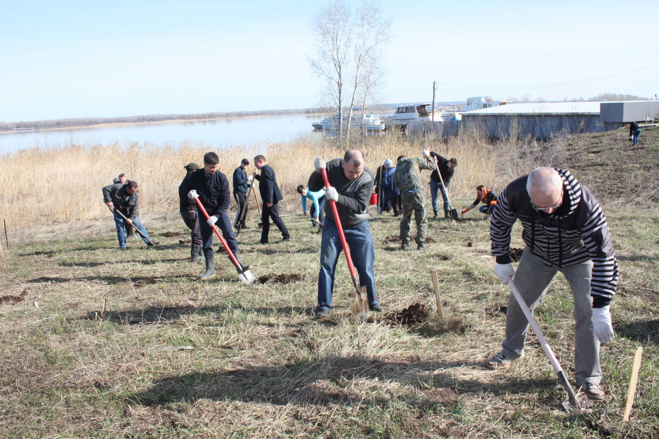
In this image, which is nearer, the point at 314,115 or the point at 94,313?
the point at 94,313

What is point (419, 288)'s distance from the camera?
5621 millimetres

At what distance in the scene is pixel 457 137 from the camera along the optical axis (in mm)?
20547

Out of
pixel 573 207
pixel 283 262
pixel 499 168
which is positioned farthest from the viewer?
pixel 499 168

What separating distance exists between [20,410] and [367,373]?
2665 millimetres

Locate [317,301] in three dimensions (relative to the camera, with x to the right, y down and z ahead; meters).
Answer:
(-0.13, 0.93, 5.07)

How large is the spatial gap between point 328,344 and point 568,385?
1.96m

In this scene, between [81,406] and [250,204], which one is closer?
[81,406]

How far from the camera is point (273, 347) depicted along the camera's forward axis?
13.8ft

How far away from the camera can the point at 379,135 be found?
22.6 meters

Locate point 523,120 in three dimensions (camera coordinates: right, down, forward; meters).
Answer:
(12.36, -6.34, 28.53)

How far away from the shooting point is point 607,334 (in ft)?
9.48

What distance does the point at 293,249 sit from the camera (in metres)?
8.10

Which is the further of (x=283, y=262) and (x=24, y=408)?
(x=283, y=262)

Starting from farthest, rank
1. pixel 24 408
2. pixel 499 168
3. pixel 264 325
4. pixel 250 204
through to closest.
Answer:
pixel 499 168 > pixel 250 204 > pixel 264 325 > pixel 24 408

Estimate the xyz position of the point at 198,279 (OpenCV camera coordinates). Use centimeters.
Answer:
(-189, 87, 643)

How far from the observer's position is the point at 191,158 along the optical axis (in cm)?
1708

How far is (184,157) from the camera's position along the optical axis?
56.3 ft

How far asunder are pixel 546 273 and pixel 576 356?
2.06 ft

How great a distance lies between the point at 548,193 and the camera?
2615 mm

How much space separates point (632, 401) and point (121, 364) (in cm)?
390

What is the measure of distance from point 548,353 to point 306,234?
6705 millimetres

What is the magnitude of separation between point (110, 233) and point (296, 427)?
10556mm
